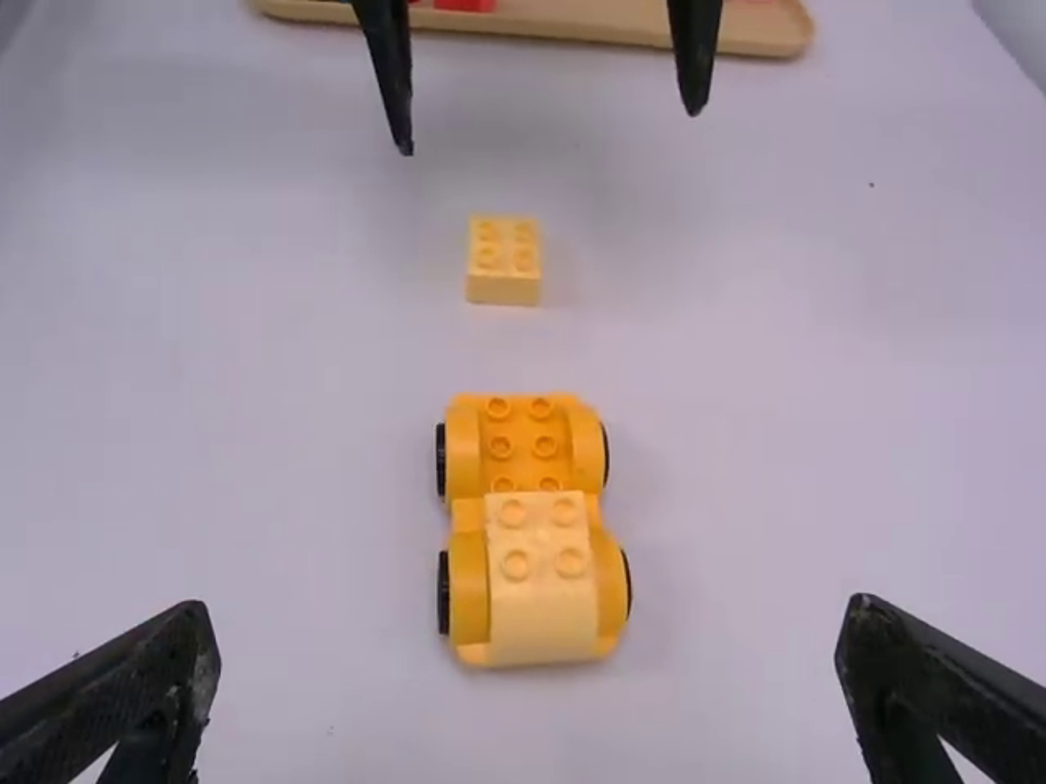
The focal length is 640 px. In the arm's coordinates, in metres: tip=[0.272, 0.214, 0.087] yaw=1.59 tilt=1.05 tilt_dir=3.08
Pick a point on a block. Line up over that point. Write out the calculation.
Block: at (502, 244)
Where the gripper would land: (475, 733)
Offset right in the picture ~ 0.003 m
Offset up in the picture ~ 0.191 m
Picture right, in the arm's axes = (cos(yaw), sin(yaw)) = (cos(1.59), sin(1.59)) = (-0.019, 1.000)
Picture up, in the arm's axes = (-sin(yaw), cos(yaw)) = (-1.000, -0.019)
Move = offset right * picture right + offset up * picture up = 0.003 * (-0.019, 1.000) + 0.191 * (-1.000, -0.019) = (-0.191, -0.001) m
New position = tip + move = (0.272, 0.214) + (-0.191, -0.001) = (0.081, 0.213) m
Distance to move = sqrt((-0.191)**2 + (-0.001)**2) = 0.191 m
Lined up before the move (within 0.02 m)? 0.191 >= 0.02, so no
